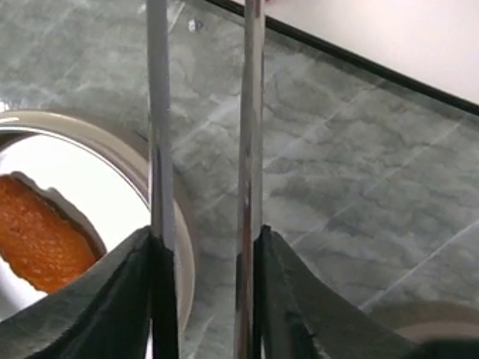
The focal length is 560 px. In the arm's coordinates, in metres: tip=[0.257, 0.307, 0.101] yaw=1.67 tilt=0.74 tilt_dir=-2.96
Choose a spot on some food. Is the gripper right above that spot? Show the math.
Food: pixel (24, 226)
Going straight down, the gripper lands at: (231, 187)
Error right in the image ≈ -0.080 m
Error up in the image ≈ -0.013 m
Image right, in the arm's axes = (cos(yaw), sin(yaw)) = (cos(1.67), sin(1.67)) = (-0.099, 0.995)
Image up, in the arm's axes = (-sin(yaw), cos(yaw)) = (-0.995, -0.099)
Move = error right × image right + error up × image up = -0.080 × (-0.099, 0.995) + (-0.013) × (-0.995, -0.099) = (0.021, -0.078) m
New position = tip + move = (0.257, 0.307) + (0.021, -0.078) = (0.278, 0.229) m
Distance to move = √(0.021² + (-0.078)²) = 0.081 m
Lined up (within 0.02 m)? 0.081 ≥ 0.02, so no
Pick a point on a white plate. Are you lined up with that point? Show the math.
White plate: pixel (476, 17)
Going straight down, the gripper lands at: (231, 187)
Error right in the image ≈ 0.093 m
Error up in the image ≈ 0.068 m
Image right, in the arm's axes = (cos(yaw), sin(yaw)) = (cos(1.67), sin(1.67)) = (-0.099, 0.995)
Image up, in the arm's axes = (-sin(yaw), cos(yaw)) = (-0.995, -0.099)
Move = error right × image right + error up × image up = 0.093 × (-0.099, 0.995) + 0.068 × (-0.995, -0.099) = (-0.077, 0.086) m
New position = tip + move = (0.257, 0.307) + (-0.077, 0.086) = (0.180, 0.393) m
Distance to move = √((-0.077)² + 0.086²) = 0.115 m
Lined up (within 0.02 m)? 0.115 ≥ 0.02, so no
